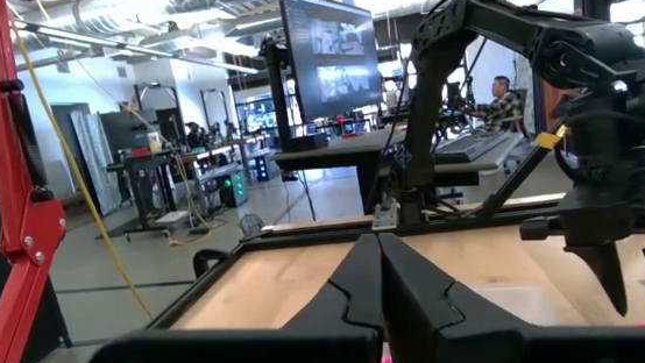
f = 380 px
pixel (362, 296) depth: 7 cm
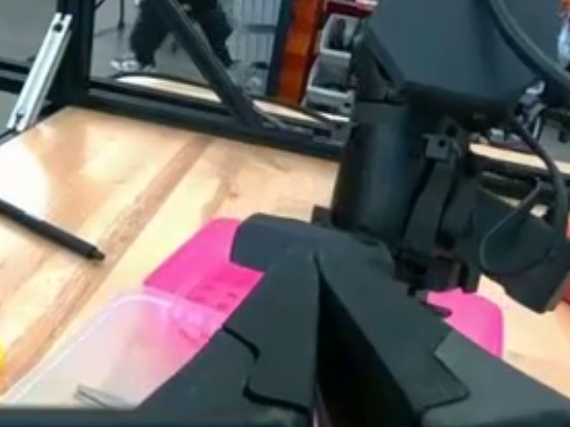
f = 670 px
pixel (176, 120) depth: 72 cm
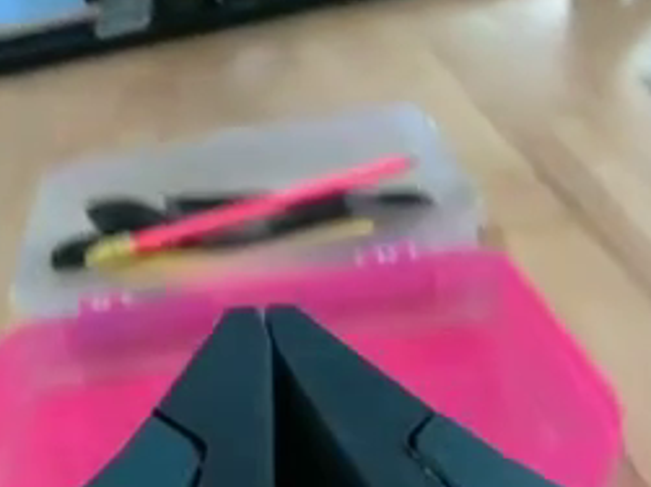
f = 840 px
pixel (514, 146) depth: 50 cm
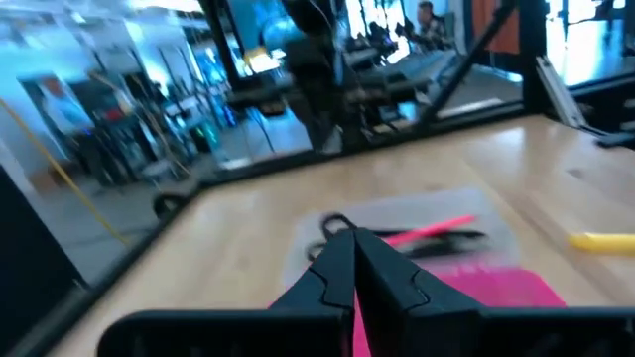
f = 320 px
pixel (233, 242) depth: 49 cm
